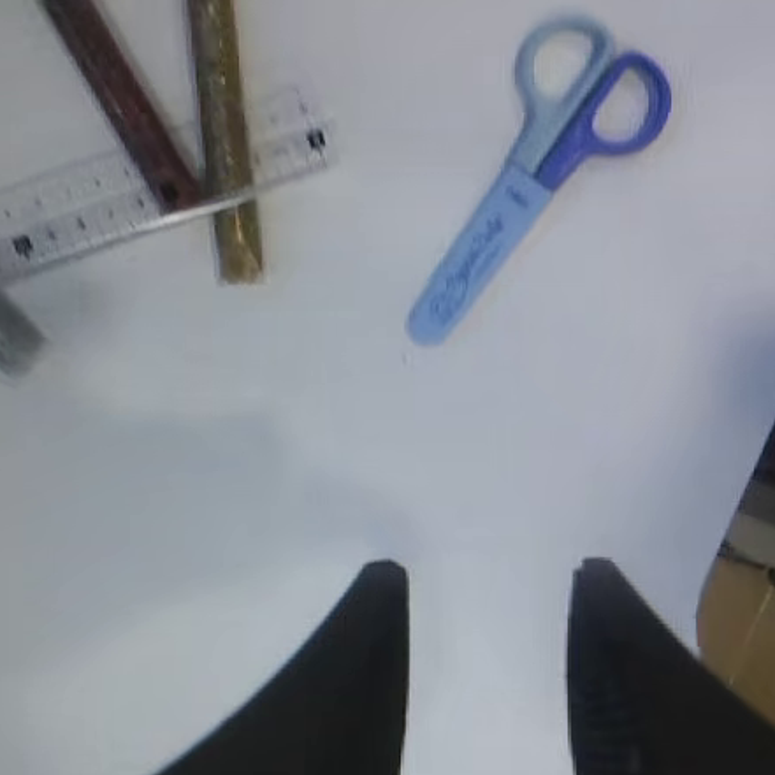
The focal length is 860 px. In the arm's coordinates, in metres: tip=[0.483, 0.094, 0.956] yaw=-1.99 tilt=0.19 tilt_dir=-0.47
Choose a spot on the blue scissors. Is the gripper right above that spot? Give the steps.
Blue scissors: pixel (561, 136)
Going straight down, the gripper lands at: (478, 397)
Gap right in the image ≈ 0.027 m
Gap up in the image ≈ 0.090 m
Image right, in the arm's axes = (cos(yaw), sin(yaw)) = (cos(-1.99), sin(-1.99)) = (-0.407, -0.913)
Image up, in the arm's axes = (-sin(yaw), cos(yaw)) = (0.913, -0.407)
Move = gap right × image right + gap up × image up = 0.027 × (-0.407, -0.913) + 0.090 × (0.913, -0.407) = (0.071, -0.061) m
Goal = tip + move = (0.483, 0.094) + (0.071, -0.061) = (0.554, 0.033) m
Distance to move = √(0.071² + (-0.061)²) = 0.094 m
Lined up (within 0.02 m)? 0.094 ≥ 0.02, so no
